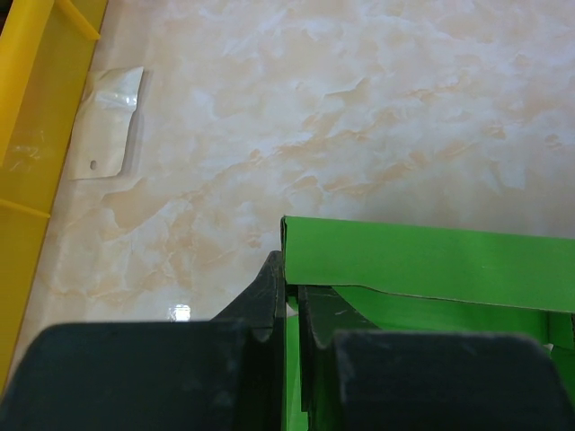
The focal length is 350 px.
Quick one: the yellow tray at (27, 108) nearer the lens than the paper box at (423, 260)?
A. No B. Yes
Answer:
A
Report the point-to-point distance between the yellow tray at (27, 108) and the paper box at (423, 260).
A. 39.3 centimeters B. 137.4 centimeters C. 21.0 centimeters D. 73.4 centimeters
Answer:
C
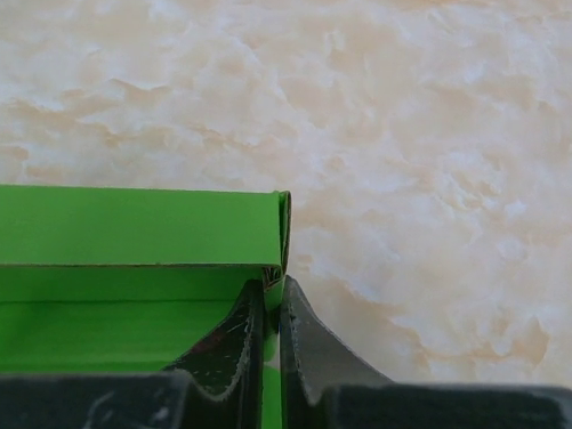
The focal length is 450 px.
Quick one: the surface at (219, 108) nearer the lens than the box at (94, 226)?
A. No B. Yes
Answer:
A
Report the point-to-point distance between the surface at (388, 97) and the box at (94, 226).
A. 2.0 centimeters B. 8.6 centimeters C. 17.7 centimeters D. 4.2 centimeters
Answer:
C
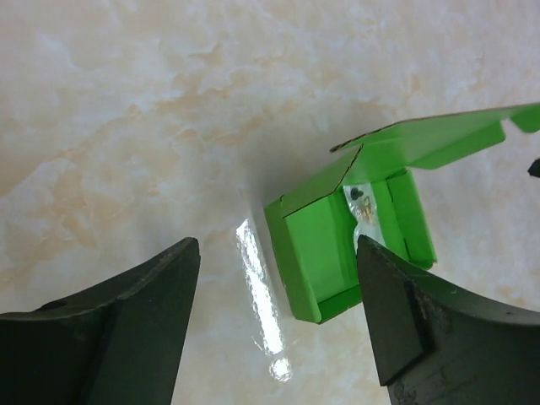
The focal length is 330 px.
Quick one: the surface at (116, 321) nearer the lens than the box at (346, 235)?
A. Yes B. No
Answer:
A
Report the point-to-point distance between the surface at (359, 314) and the box at (346, 235).
A. 8.9 centimeters B. 12.9 centimeters C. 18.8 centimeters D. 6.1 centimeters
Answer:
D
